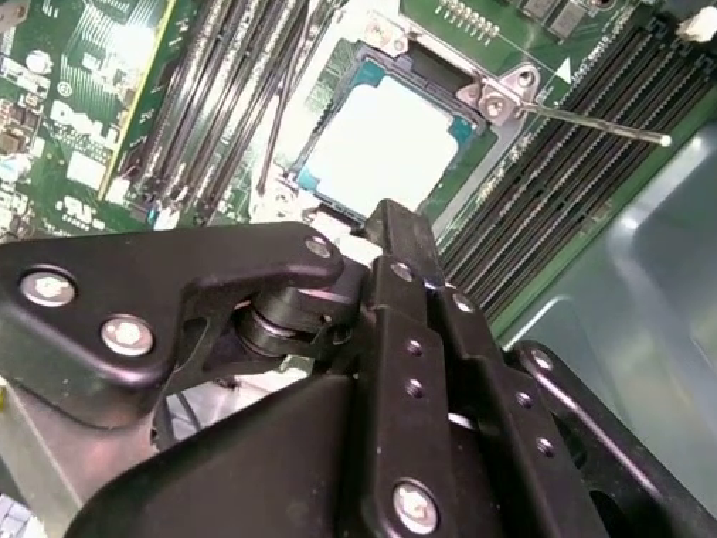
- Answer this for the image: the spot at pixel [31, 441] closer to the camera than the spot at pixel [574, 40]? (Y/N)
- Y.
